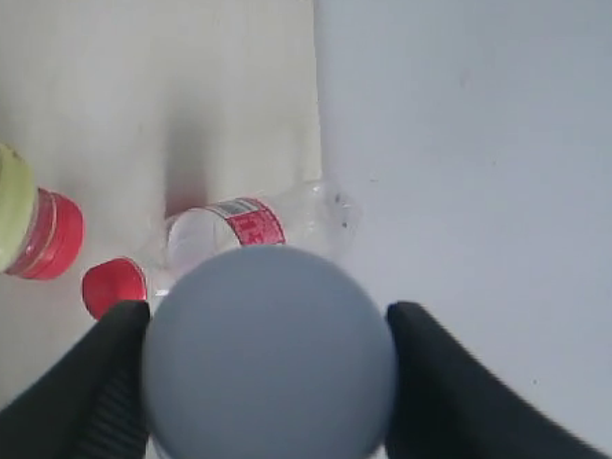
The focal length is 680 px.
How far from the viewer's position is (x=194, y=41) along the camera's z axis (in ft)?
1.45

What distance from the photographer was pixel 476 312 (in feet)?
1.78

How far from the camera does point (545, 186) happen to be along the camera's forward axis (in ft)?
1.60

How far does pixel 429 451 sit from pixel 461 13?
0.45m

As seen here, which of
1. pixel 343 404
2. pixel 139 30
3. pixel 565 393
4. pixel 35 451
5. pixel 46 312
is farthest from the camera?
pixel 565 393

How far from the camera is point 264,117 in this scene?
51.6cm

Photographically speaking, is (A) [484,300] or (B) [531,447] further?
(A) [484,300]

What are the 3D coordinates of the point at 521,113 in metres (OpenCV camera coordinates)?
(0.152, -0.082, 0.485)

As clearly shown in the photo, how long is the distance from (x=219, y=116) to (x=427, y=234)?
0.640 ft

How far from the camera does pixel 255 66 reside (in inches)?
19.73

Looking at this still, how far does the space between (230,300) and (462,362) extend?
34mm

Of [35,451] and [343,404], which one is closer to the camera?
[35,451]

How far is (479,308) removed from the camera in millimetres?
541

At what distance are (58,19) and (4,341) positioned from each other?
169 mm

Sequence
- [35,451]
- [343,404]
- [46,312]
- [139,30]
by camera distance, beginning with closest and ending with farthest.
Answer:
[35,451] → [343,404] → [46,312] → [139,30]

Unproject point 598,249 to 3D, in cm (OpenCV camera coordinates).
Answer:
(19.7, 1.2, 47.9)

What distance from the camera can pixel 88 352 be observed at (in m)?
0.10

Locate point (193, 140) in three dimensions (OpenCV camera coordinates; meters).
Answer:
(-0.075, -0.059, 0.447)

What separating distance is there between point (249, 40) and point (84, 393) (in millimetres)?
439

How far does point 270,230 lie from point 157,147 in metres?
0.09

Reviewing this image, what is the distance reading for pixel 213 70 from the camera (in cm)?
46.1

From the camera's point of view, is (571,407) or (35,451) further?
(571,407)

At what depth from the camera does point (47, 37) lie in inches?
13.54
